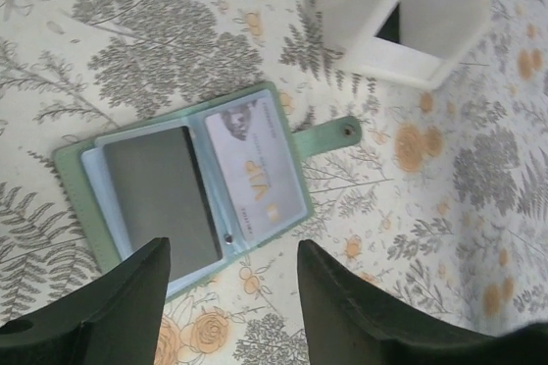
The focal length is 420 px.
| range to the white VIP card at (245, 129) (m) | 0.276 |
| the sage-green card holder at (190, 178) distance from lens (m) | 0.252 |
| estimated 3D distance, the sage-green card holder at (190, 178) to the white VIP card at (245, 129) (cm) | 5.3 |
